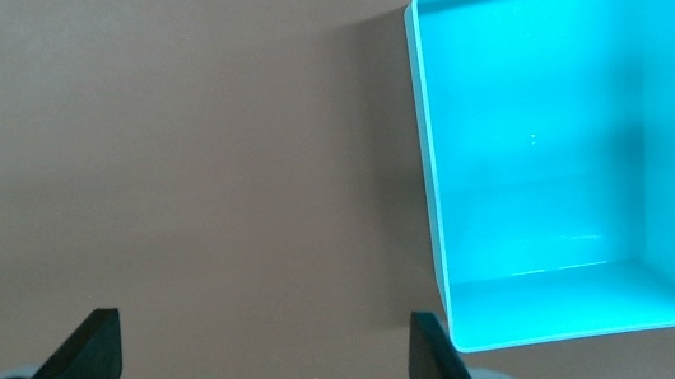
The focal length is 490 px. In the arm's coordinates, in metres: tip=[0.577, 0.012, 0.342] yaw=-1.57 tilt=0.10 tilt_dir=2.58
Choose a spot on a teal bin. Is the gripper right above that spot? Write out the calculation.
Teal bin: at (561, 71)
Going straight down, the gripper lands at: (307, 134)
Offset right in the image ≈ 0.248 m
Offset up in the image ≈ 0.061 m
Image right, in the arm's axes = (cos(yaw), sin(yaw)) = (cos(-1.57), sin(-1.57)) = (0.001, -1.000)
Image up, in the arm's axes = (-sin(yaw), cos(yaw)) = (1.000, 0.001)
Move = offset right * image right + offset up * image up = 0.248 * (0.001, -1.000) + 0.061 * (1.000, 0.001) = (0.061, -0.248) m
New position = tip + move = (0.577, 0.012) + (0.061, -0.248) = (0.638, -0.236) m
Distance to move = sqrt(0.061^2 + (-0.248)^2) = 0.255 m
Lined up (within 0.02 m)? 0.255 >= 0.02, so no
